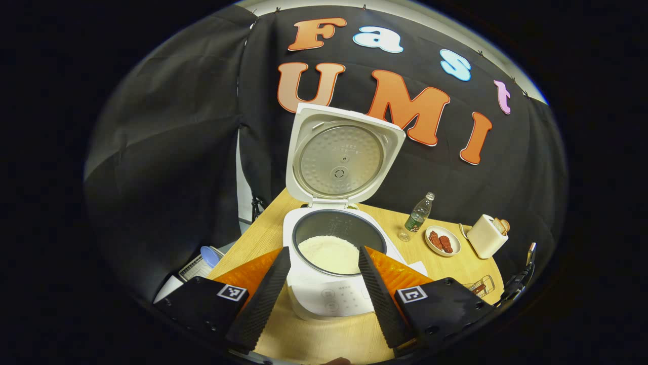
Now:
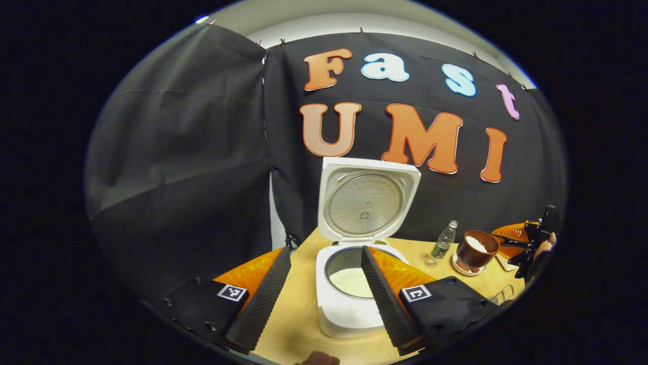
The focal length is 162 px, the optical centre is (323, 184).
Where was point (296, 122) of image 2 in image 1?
[272, 80]
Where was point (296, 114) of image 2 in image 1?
[274, 72]
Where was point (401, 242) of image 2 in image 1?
[373, 210]
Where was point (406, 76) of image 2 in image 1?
[399, 49]
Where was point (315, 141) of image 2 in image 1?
[290, 97]
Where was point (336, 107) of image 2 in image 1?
[318, 67]
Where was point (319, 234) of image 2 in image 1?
[287, 195]
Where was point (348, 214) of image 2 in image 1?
[320, 170]
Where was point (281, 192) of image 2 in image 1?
[249, 150]
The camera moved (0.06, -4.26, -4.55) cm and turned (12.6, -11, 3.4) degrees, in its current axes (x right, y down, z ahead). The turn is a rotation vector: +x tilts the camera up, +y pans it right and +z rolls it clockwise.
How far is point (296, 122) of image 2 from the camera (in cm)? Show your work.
Match in image 1: (272, 80)
Lens distortion: too large to triangulate
Depth ~ 84.4 cm
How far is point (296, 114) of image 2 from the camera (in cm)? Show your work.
Match in image 1: (274, 72)
Lens distortion: too large to triangulate
Depth ~ 82.4 cm
